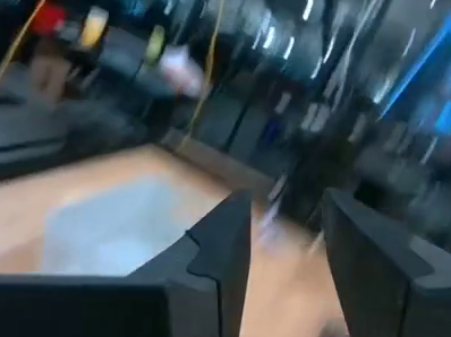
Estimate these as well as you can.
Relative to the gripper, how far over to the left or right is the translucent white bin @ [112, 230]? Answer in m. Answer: Left by 0.180m
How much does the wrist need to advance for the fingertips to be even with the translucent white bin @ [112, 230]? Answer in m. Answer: Approx. 0.295m
